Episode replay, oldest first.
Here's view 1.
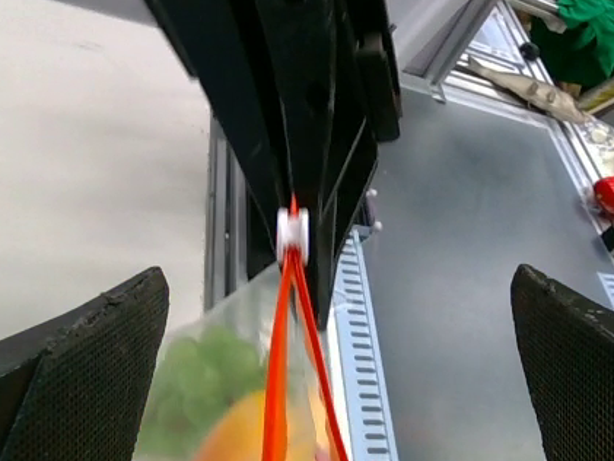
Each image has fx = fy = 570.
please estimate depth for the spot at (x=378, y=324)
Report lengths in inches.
I'd estimate 20 inches.
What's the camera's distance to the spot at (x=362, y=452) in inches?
It's about 17 inches away.
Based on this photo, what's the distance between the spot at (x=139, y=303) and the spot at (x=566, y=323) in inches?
Close to 4 inches.
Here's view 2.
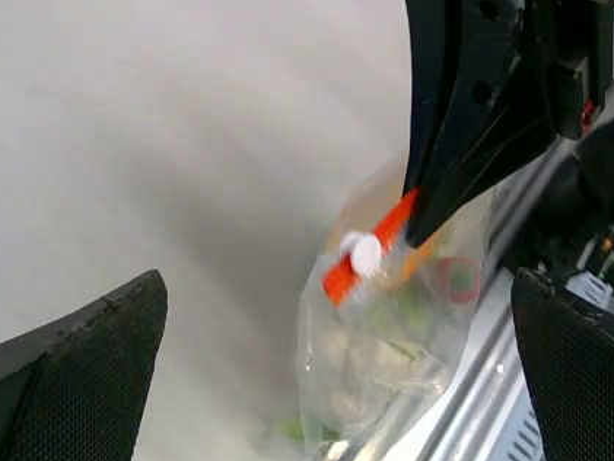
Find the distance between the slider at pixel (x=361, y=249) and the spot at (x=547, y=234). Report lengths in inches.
17 inches or so.
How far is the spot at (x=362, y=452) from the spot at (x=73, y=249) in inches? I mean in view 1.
Around 11 inches, point to point.
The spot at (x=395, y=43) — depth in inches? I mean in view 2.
Roughly 26 inches.
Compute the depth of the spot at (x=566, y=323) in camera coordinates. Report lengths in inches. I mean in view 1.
Close to 4 inches.
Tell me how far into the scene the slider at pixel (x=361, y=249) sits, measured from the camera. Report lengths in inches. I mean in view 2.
8 inches.
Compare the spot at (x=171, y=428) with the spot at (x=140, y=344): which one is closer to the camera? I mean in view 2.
Looks like the spot at (x=140, y=344).
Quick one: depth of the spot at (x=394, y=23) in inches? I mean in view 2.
Close to 27 inches.
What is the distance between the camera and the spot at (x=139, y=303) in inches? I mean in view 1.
Close to 5 inches.
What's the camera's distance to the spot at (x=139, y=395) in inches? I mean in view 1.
Maybe 5 inches.
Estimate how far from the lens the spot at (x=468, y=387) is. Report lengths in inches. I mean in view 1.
20 inches, roughly.
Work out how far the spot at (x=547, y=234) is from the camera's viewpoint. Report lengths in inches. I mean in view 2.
Approximately 22 inches.
